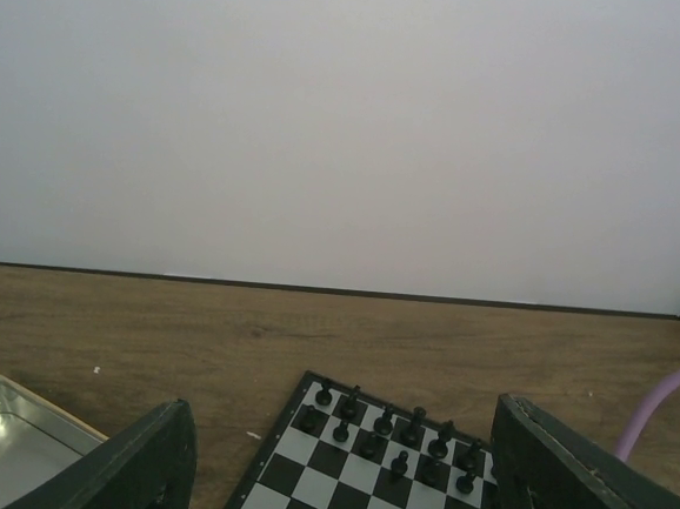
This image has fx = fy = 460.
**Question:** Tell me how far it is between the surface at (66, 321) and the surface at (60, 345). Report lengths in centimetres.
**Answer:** Roughly 3.9 centimetres

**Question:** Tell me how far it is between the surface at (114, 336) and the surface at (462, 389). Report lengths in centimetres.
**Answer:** Roughly 41.1 centimetres

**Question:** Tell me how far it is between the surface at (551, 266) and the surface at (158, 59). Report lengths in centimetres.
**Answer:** Roughly 62.6 centimetres

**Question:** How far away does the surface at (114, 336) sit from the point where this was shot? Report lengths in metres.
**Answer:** Roughly 0.523 metres

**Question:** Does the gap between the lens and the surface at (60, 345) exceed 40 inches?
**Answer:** No

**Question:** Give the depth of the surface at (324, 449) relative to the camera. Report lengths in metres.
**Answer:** Roughly 0.431 metres

